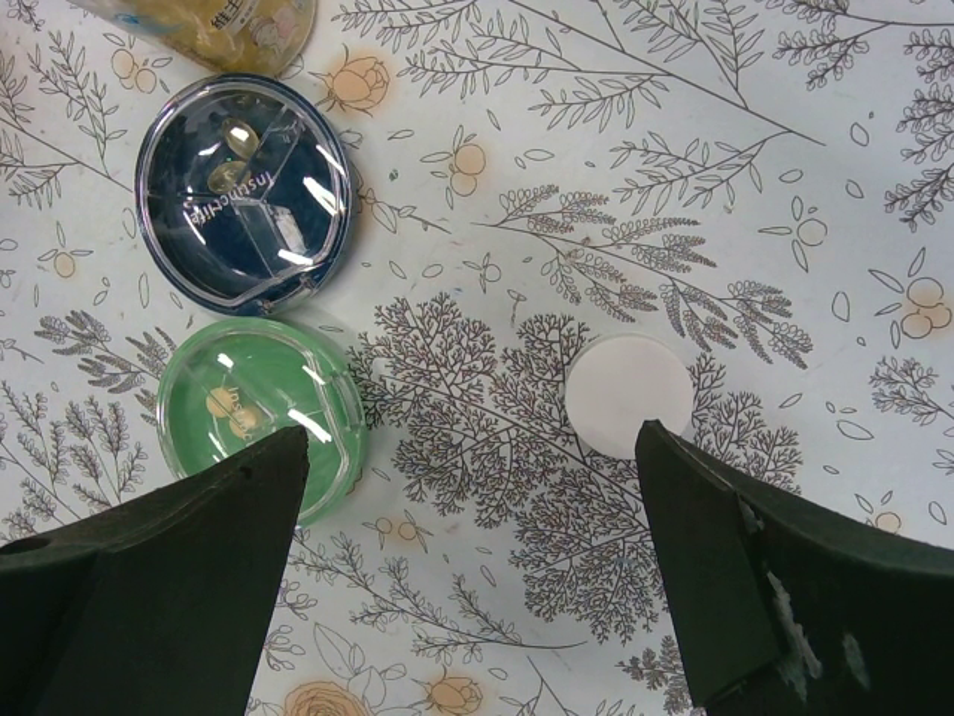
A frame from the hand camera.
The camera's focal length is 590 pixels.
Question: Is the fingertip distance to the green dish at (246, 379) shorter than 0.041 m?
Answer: No

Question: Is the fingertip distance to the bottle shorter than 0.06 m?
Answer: No

